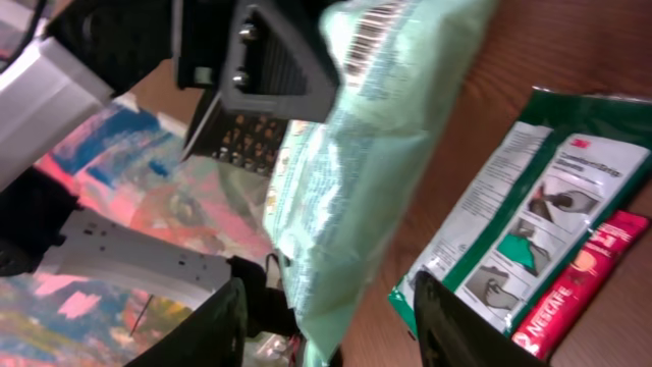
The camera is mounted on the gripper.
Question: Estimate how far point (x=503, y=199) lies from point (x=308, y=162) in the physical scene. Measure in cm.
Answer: 29.2

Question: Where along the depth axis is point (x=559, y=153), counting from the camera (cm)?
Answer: 30.8

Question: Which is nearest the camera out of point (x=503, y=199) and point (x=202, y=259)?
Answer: point (x=503, y=199)

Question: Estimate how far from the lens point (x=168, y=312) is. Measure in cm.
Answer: 128.4

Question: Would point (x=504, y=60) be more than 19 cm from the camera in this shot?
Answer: Yep.

